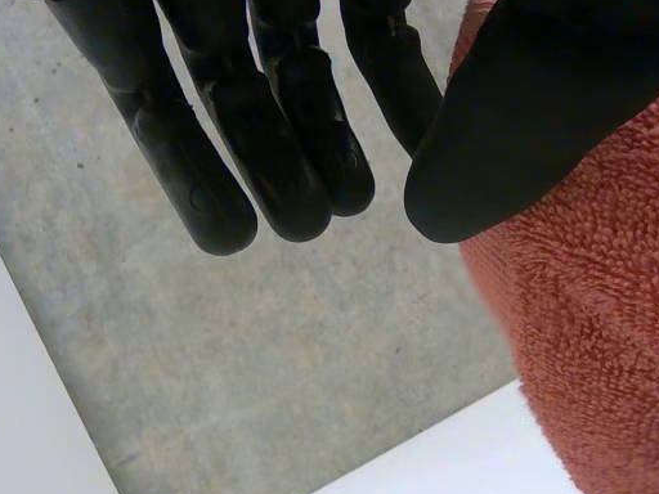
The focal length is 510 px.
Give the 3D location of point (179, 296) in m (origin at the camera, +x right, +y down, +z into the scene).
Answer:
(-0.176, 0.058, 0.604)

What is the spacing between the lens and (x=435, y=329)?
0.61 m

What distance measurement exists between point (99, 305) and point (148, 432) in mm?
159

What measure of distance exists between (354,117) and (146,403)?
1.379ft

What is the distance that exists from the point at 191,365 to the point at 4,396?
182 mm

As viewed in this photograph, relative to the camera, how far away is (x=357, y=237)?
0.61 metres

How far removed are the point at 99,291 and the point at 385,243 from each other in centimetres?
34.1

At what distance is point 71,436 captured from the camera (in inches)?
21.69

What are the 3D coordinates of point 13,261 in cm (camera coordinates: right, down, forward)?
(-36.5, 1.7, 60.1)

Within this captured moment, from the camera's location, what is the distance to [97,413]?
596 millimetres

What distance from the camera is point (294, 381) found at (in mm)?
603

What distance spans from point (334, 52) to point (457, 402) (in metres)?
0.46

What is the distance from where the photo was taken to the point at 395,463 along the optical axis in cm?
55.4

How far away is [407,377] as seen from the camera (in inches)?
23.87

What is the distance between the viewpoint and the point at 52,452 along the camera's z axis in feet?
1.68

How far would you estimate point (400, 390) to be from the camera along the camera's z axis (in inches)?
23.83

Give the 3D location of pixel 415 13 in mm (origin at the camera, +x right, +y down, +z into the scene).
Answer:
(108, -296, 630)

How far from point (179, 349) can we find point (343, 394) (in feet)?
0.66
